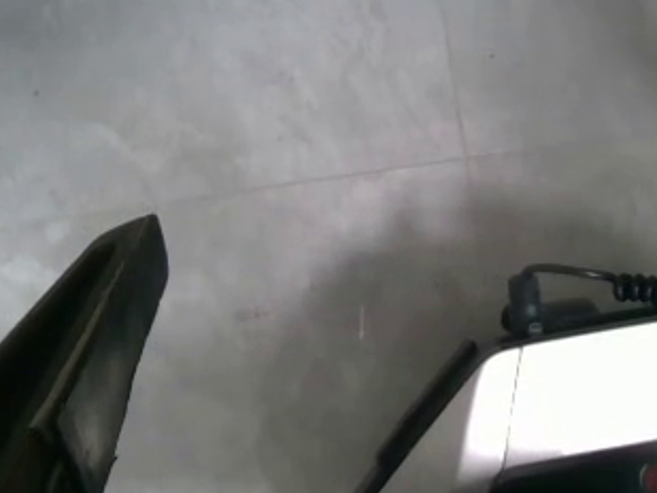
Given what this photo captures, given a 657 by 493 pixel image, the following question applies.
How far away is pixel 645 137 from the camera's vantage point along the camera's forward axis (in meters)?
0.754

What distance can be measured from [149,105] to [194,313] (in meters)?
0.231

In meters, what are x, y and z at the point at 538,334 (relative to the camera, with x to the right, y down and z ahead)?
(0.154, 0.064, 0.494)

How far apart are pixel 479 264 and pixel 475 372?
0.922 ft

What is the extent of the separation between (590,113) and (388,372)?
36.5cm

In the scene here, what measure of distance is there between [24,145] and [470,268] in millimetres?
498

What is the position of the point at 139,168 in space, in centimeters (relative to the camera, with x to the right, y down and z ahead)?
(-20.3, -8.4, 76.8)

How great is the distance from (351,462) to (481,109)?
41.4cm

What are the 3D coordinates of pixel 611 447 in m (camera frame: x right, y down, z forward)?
(0.209, 0.148, 0.491)

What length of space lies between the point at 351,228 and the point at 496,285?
0.557 ft

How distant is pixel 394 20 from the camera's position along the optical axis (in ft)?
2.505

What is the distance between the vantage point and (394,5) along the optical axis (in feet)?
2.505

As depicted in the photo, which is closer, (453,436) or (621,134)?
(453,436)

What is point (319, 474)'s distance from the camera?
75.0cm

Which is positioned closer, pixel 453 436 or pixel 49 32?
pixel 453 436

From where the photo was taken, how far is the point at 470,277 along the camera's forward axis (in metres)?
0.750

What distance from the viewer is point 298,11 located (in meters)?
0.765

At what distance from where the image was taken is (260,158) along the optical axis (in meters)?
0.764

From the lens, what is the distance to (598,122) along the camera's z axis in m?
0.756

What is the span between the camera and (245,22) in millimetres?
766

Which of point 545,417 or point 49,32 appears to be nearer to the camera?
point 545,417
